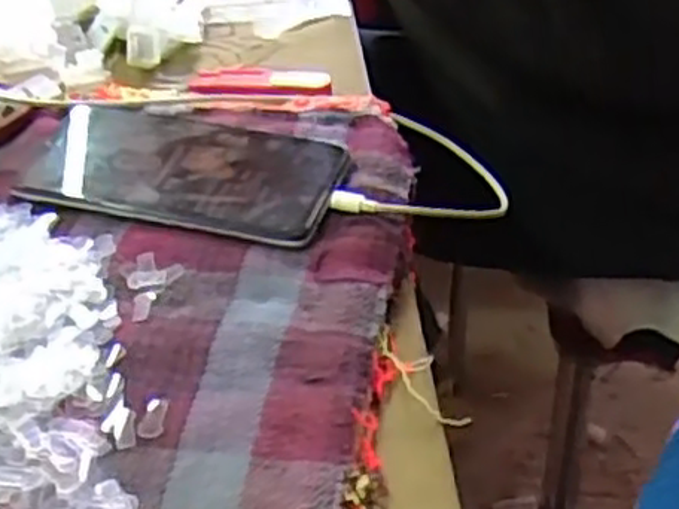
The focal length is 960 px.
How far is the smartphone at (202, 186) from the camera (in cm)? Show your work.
Edge pixels: (49, 147), (329, 198)
Physical size parallel to the image plane ≈ 14.6 cm
Size in pixels = √((329 - 49)² + (198 - 147)²) = 285 px
Distance = focal length × physical size / size in pixels = 960 × 14.6 / 285 = 49.2 cm
